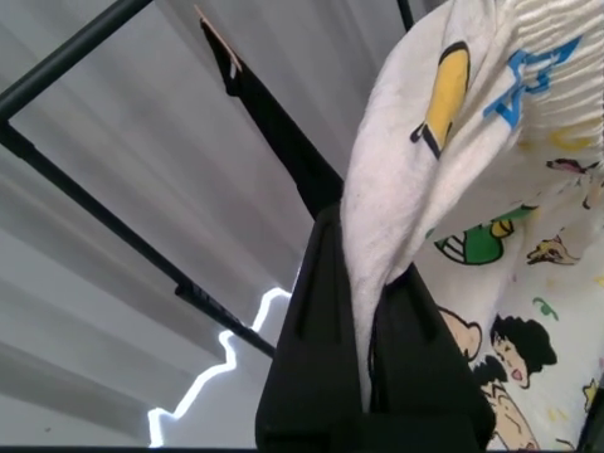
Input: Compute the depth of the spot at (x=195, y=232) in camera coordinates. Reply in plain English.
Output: Looks like 1.31 meters.
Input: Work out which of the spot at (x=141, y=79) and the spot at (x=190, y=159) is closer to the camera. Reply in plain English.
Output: Looks like the spot at (x=141, y=79).
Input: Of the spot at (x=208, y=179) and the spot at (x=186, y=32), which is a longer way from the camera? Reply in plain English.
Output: Probably the spot at (x=208, y=179).
